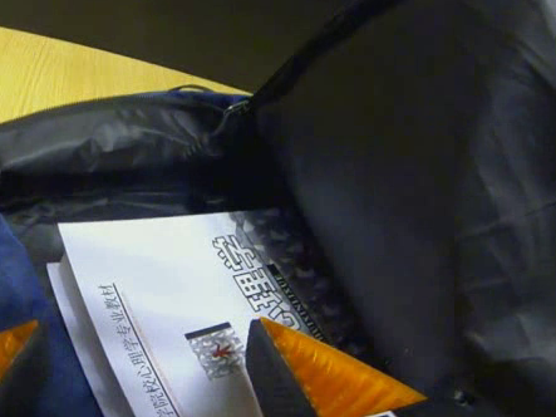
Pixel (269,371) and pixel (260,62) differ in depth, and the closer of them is pixel (269,371).
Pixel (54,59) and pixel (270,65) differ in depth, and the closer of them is pixel (54,59).
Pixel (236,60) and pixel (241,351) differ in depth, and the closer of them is pixel (241,351).
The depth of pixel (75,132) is 15.9 cm.
